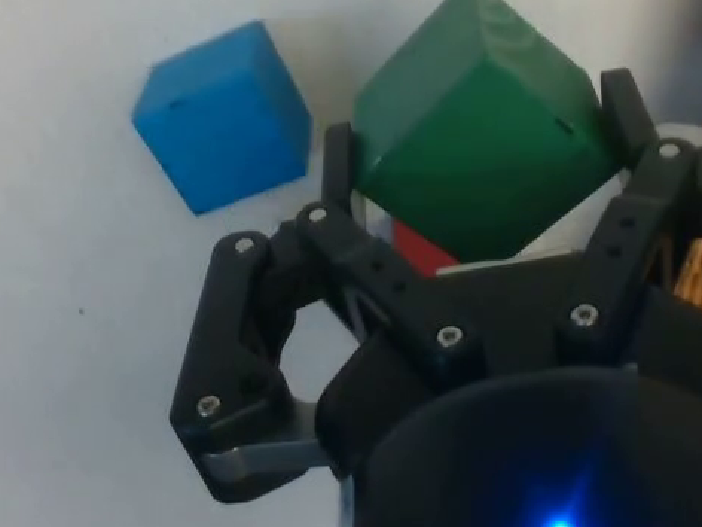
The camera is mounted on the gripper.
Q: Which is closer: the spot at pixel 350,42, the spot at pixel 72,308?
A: The spot at pixel 350,42.
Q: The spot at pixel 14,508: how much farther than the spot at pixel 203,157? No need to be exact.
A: 204 mm.
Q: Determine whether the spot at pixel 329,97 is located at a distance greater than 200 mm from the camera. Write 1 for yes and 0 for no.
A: 1
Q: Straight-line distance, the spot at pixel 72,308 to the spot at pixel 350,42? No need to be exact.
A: 198 mm.
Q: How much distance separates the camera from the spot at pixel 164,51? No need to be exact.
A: 369 mm.
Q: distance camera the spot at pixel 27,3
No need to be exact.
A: 358 mm.
